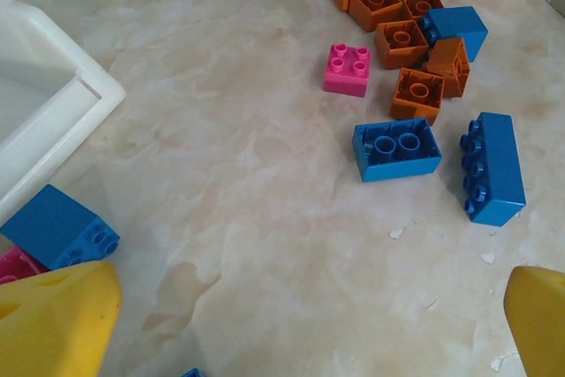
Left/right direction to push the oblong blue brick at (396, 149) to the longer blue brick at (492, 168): right.
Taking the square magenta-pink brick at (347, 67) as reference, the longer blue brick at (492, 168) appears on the right side in the photo.
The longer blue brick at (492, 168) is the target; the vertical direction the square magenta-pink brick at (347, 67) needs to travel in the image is down.
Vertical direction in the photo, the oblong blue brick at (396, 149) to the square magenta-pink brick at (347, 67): up.
